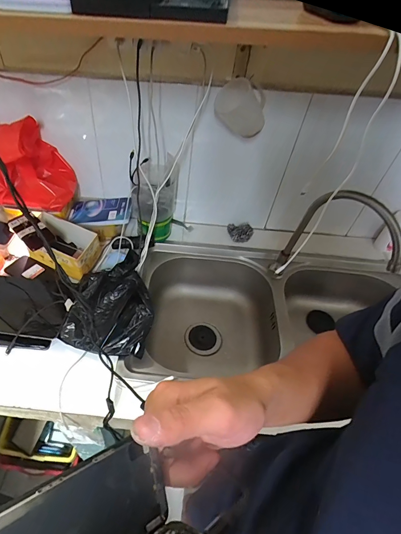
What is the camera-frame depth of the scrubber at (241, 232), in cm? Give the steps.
Opposite edges: (226, 231), (253, 231)
Real size across the line of sight: about 7.9 cm
Apparent size = 253 - 226 = 27 px
Focal length: about 310 px
Distance = focal length * real size / apparent size = 310 * 7.9 / 27 = 90.7 cm
